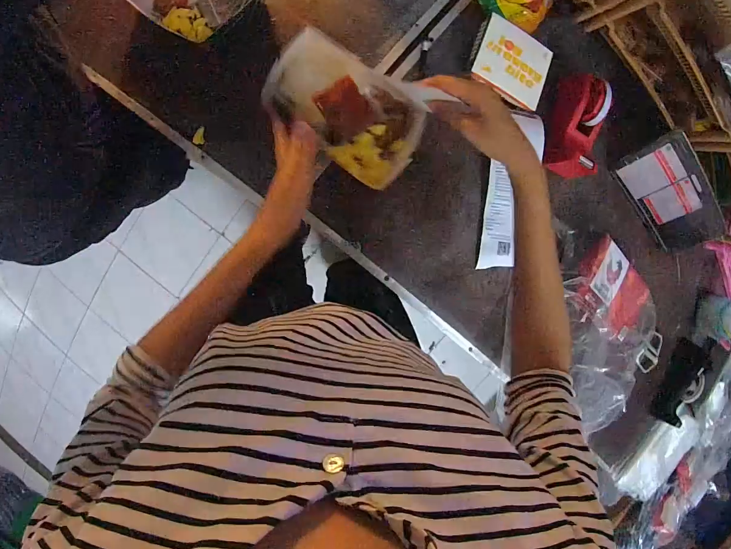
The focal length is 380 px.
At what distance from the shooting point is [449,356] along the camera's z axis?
22.27 inches

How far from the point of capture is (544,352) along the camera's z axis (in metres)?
0.345

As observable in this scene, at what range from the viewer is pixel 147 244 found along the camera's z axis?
1200 millimetres

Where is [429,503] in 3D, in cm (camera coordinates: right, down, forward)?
(3.7, 11.8, 16.7)

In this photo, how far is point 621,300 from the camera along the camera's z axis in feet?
1.717

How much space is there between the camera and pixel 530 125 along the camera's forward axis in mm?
471

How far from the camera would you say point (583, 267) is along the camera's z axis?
0.510 m

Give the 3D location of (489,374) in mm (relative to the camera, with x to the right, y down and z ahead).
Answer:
(206, 162, 578)

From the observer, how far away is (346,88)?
16.51 inches

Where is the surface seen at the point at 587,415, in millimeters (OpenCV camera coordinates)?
(379, 231, 516)

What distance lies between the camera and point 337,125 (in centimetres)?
42.7

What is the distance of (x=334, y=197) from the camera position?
1.585 feet
